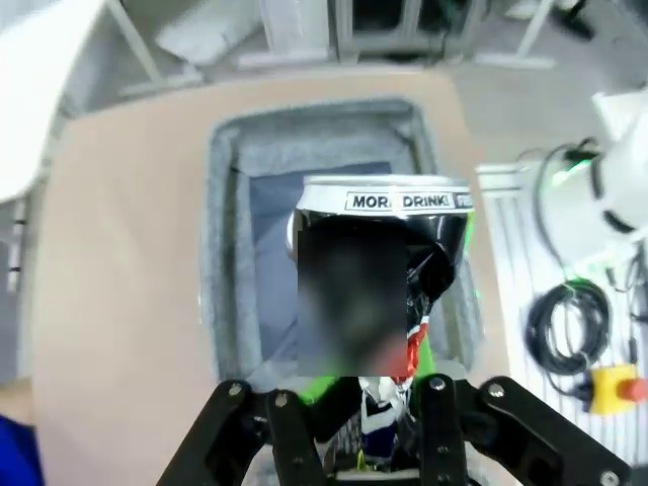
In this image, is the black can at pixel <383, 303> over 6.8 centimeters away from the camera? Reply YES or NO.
YES
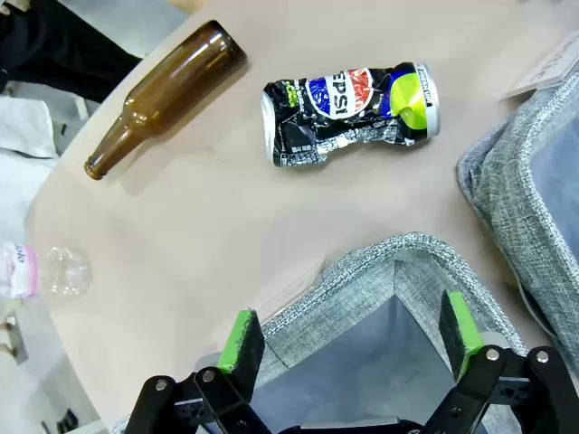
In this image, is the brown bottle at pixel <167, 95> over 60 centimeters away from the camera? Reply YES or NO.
NO
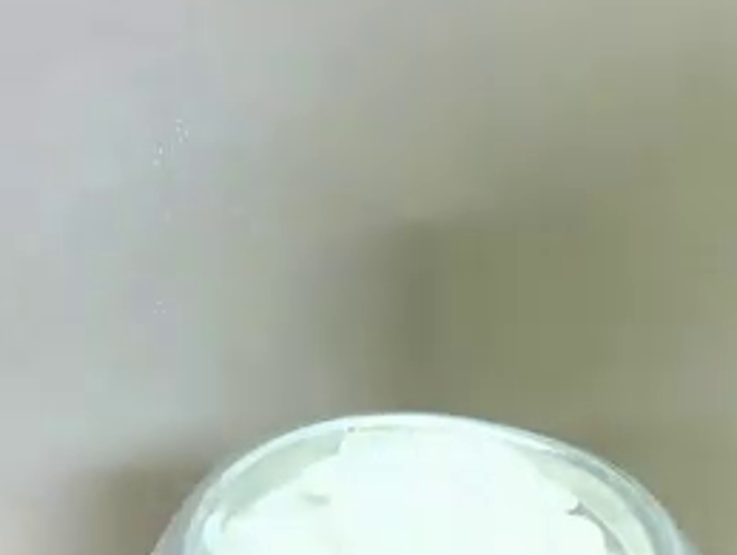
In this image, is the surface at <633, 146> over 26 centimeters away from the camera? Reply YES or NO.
NO
